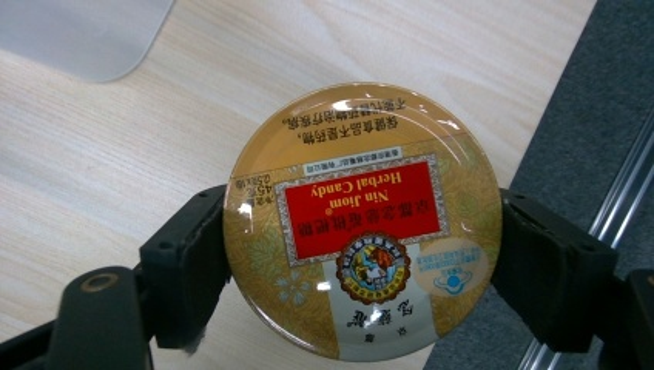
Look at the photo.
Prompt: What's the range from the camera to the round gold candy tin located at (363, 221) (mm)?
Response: 70 millimetres.

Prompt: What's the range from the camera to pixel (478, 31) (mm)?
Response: 177 millimetres.

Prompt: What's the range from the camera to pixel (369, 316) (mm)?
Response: 71 millimetres.

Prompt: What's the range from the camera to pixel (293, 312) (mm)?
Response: 71 millimetres.

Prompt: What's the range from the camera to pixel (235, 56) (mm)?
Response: 171 millimetres.

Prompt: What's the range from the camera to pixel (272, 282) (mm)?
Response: 70 millimetres.

